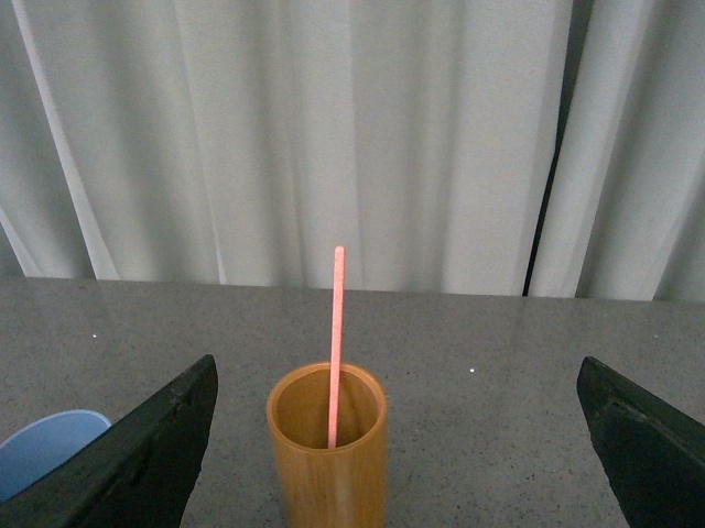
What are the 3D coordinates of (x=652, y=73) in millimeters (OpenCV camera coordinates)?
(353, -232, 512)

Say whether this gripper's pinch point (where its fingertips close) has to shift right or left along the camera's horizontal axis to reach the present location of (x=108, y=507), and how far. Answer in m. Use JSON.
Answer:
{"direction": "left", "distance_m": 0.043}

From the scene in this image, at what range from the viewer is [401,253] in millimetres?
644

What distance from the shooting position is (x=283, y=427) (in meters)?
0.30

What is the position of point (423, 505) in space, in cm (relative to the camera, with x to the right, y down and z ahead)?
(5.9, 19.7, 36.3)

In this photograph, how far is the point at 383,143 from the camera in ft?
1.81

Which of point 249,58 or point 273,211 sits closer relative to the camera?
point 249,58

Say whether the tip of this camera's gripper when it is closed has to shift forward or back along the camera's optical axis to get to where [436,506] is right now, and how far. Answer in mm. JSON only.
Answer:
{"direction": "forward", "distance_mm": 262}

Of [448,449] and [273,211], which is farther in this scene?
[273,211]

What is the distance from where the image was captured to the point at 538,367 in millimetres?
507

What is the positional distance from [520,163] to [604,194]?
0.471ft

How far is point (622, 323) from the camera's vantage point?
57.5cm

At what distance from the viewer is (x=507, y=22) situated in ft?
1.52

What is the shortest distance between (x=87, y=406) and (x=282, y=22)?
1.592 feet

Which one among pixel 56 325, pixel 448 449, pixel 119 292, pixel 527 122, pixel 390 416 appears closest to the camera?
pixel 448 449

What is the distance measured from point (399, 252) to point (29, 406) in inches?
19.02

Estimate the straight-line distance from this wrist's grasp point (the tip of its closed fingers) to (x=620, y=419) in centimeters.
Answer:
4.8

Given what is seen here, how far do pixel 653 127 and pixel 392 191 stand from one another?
327 mm

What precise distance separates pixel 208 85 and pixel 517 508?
0.54m

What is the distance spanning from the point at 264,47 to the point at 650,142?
487mm

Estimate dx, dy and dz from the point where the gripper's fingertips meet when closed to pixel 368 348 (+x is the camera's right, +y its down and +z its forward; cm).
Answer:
(1.1, 7.5, 44.2)

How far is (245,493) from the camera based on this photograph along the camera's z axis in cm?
37.5

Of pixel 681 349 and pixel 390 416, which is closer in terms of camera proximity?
pixel 390 416

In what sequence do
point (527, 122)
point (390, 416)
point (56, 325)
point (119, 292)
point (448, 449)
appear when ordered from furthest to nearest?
point (119, 292) > point (56, 325) > point (527, 122) > point (390, 416) > point (448, 449)

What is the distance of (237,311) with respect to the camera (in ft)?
2.01

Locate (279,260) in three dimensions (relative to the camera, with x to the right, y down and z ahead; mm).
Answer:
(-113, -14, 670)

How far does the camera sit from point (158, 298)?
0.64 m
